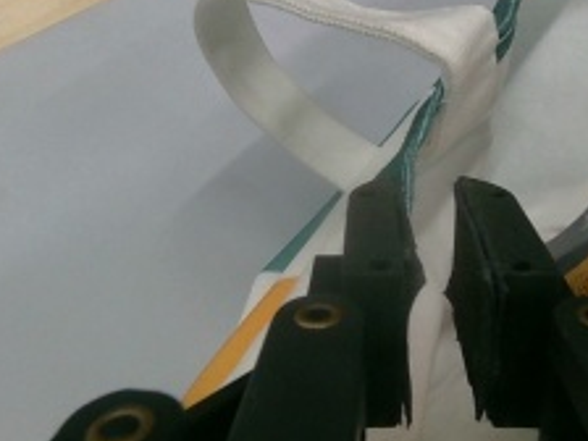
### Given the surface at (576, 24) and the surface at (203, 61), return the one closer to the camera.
The surface at (576, 24).

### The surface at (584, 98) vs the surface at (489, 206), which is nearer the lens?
The surface at (489, 206).

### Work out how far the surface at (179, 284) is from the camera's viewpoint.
22.0 centimeters.

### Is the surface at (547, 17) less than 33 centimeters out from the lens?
Yes.

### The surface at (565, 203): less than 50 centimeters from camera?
Yes.

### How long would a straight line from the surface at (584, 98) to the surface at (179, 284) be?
18.0 centimeters.

